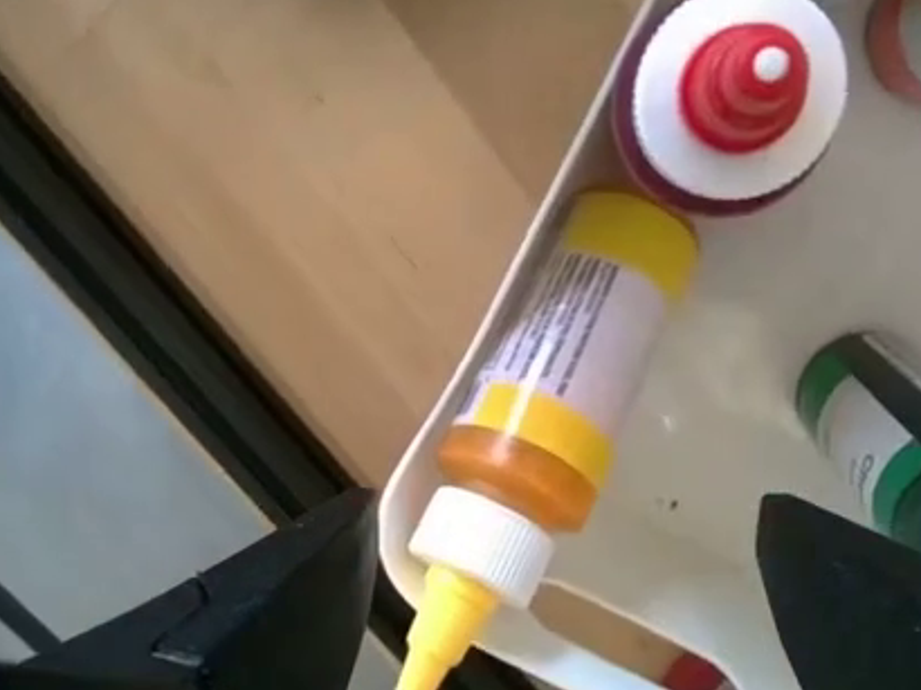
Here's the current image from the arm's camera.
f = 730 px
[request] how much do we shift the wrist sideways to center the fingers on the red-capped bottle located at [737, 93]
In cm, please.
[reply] 1.9 centimetres right
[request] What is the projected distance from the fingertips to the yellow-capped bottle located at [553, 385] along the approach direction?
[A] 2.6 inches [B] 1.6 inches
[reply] B
